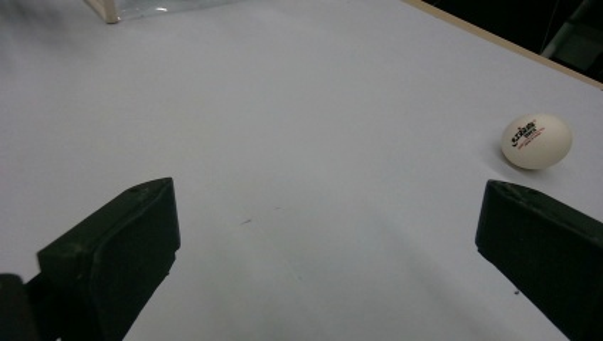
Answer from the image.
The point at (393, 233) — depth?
0.175 m

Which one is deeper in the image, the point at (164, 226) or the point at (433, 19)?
The point at (433, 19)

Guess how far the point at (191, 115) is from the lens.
0.222 m

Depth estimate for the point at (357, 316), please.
0.143 m

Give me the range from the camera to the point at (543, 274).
0.070 m

